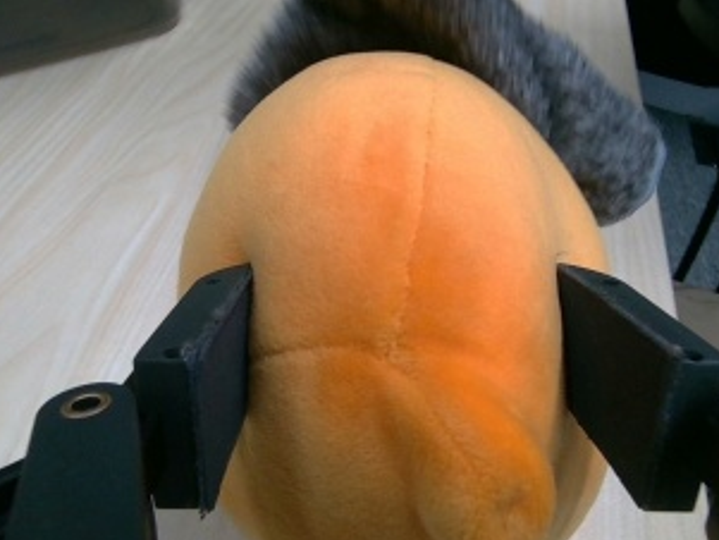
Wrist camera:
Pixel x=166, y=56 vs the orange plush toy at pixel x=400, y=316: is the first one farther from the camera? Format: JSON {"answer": true}
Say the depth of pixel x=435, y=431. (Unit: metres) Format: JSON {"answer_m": 0.074}
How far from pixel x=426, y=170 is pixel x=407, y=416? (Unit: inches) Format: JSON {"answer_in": 1.6}
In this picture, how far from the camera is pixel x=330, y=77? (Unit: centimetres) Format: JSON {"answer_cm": 9.9}
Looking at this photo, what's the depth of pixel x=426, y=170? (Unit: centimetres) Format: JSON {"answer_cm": 8.7}
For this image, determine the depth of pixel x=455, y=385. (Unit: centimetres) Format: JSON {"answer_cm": 7.7}
